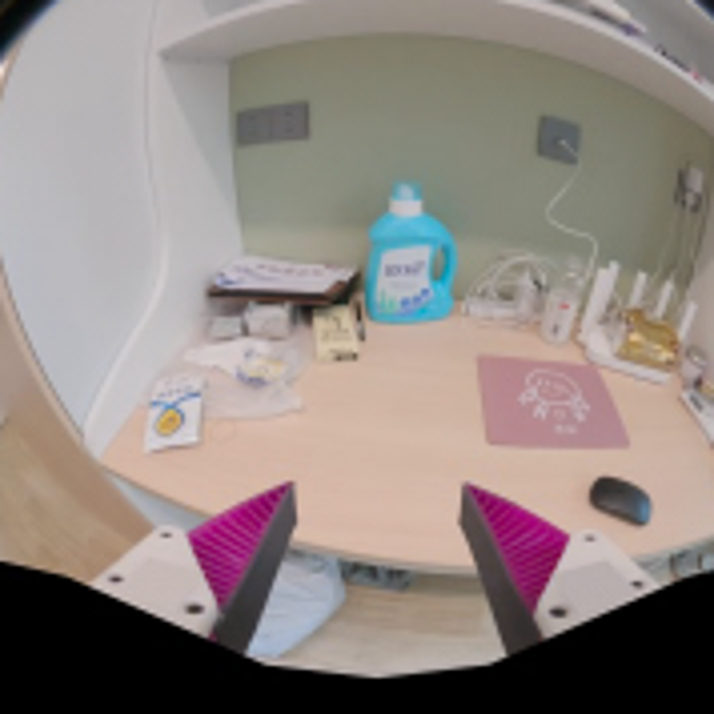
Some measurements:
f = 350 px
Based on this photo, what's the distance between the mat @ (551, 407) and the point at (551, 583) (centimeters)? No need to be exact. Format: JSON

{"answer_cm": 51}

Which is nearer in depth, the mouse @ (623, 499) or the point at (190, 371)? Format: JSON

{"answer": "mouse @ (623, 499)"}

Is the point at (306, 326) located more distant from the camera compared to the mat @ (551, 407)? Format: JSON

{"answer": true}

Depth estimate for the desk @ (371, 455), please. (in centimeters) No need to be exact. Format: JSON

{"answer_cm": 46}

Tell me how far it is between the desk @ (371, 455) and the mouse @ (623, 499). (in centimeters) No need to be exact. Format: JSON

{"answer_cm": 36}

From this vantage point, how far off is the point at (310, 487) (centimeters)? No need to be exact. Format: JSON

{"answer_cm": 42}

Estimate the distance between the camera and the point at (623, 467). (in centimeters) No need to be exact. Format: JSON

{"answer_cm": 39}

